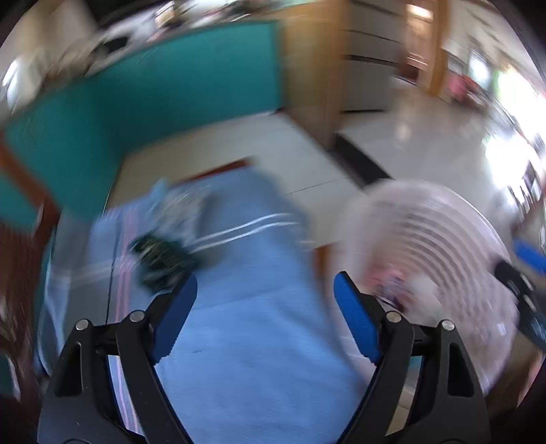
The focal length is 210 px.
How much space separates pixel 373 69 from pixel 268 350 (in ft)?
6.11

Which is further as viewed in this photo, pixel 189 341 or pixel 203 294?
pixel 203 294

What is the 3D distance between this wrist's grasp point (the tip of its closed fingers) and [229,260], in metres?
0.11

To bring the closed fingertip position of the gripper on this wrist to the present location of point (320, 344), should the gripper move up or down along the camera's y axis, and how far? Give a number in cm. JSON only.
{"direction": "down", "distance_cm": 8.0}

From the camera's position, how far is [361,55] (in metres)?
1.08

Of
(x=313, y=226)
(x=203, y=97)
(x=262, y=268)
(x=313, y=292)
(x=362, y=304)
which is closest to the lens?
(x=362, y=304)

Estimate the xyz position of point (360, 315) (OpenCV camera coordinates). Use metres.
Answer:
(0.040, 0.040, 0.074)

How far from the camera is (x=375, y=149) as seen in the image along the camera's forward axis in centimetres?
113.5

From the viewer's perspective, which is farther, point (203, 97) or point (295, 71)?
point (203, 97)

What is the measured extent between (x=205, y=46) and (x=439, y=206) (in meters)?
1.43

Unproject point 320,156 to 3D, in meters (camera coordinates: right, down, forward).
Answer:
(0.313, -0.346, 1.092)

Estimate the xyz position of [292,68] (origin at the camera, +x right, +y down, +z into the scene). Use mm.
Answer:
(180, -948, 1056)

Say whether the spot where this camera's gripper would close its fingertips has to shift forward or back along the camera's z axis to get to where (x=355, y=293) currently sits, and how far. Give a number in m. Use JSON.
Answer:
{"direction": "back", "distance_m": 0.046}

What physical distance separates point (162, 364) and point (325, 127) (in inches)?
45.59

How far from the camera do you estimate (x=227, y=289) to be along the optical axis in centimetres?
21.3

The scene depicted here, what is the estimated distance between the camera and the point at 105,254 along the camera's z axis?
260mm

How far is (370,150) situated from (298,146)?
449mm

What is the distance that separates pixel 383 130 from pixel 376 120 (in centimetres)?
19.3

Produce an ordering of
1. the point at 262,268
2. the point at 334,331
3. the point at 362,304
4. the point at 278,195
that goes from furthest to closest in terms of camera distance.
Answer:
the point at 278,195 > the point at 262,268 > the point at 334,331 > the point at 362,304

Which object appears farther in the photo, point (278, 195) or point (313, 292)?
point (278, 195)

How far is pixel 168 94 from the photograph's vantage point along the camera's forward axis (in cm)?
109.8

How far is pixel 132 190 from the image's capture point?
3.477 ft

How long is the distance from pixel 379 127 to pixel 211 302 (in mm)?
1680

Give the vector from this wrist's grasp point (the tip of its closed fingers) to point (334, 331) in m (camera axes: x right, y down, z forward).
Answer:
(0.067, 0.071, 0.039)

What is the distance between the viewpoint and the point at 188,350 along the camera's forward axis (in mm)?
173

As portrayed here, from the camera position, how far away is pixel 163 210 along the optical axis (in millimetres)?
268

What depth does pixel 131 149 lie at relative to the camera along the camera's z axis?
1.26 meters
